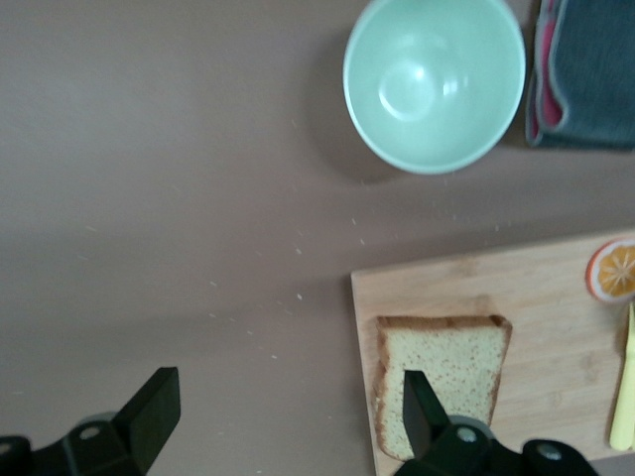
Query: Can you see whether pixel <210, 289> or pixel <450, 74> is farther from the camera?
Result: pixel <210, 289>
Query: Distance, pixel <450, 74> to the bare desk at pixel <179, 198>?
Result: 0.230 metres
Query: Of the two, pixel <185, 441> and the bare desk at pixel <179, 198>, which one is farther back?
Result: pixel <185, 441>
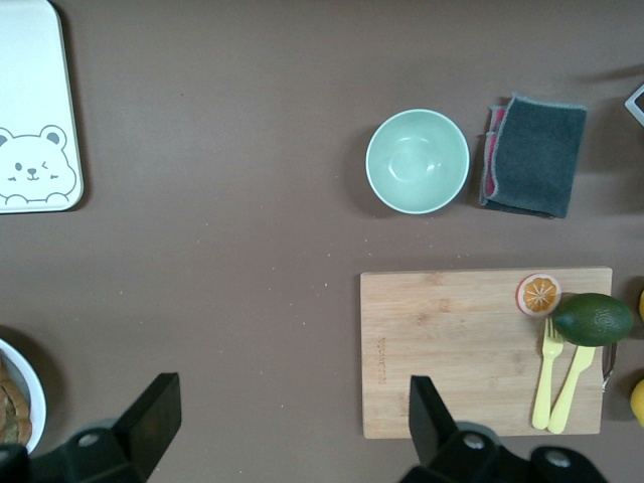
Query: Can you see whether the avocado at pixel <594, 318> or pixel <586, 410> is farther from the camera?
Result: pixel <586, 410>
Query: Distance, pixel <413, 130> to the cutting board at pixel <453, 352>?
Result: 0.298 metres
